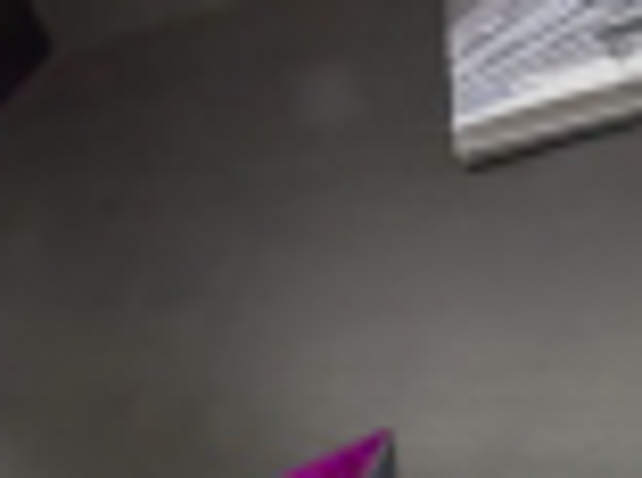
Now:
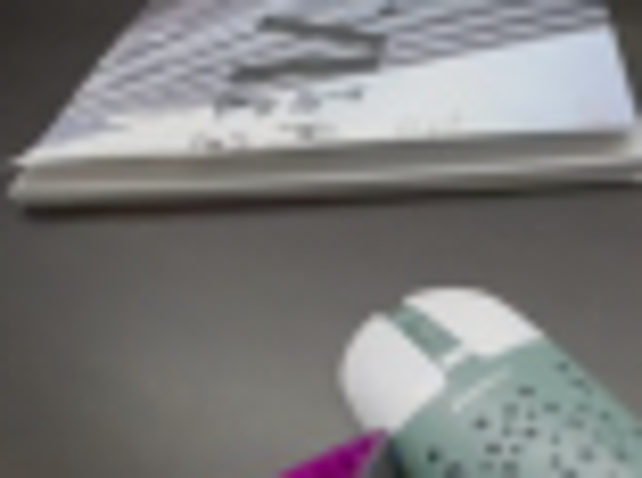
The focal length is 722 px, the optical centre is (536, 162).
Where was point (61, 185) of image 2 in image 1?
[509, 134]
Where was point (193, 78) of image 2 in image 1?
[561, 45]
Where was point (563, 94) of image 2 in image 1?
out of view
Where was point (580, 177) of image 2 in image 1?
out of view
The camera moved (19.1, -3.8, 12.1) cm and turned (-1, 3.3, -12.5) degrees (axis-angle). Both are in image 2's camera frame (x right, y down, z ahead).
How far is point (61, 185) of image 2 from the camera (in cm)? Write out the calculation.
Same point in image 1: (509, 134)
Lens distortion: too large to triangulate
Depth by eye ≈ 28.5 cm
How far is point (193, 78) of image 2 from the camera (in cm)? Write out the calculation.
Same point in image 1: (561, 45)
Lens distortion: too large to triangulate
Depth by eye ≈ 34.9 cm
